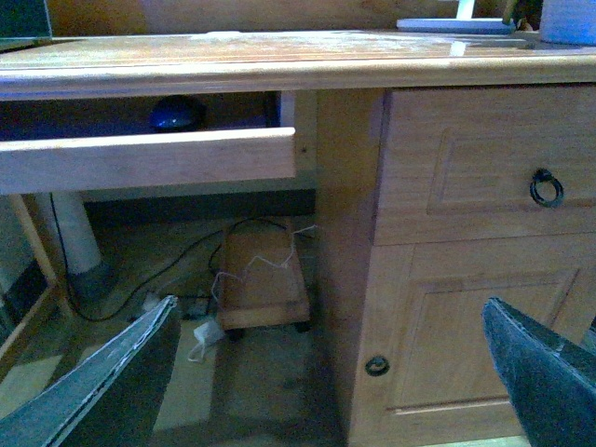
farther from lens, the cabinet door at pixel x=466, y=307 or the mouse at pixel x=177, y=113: the cabinet door
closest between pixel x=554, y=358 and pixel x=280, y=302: pixel x=554, y=358
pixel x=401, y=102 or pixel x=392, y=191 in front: pixel x=401, y=102
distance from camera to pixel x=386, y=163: 42.0 centimeters
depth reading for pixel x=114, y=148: 33.3 centimeters
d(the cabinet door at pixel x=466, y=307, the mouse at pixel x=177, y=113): 48.8 centimeters
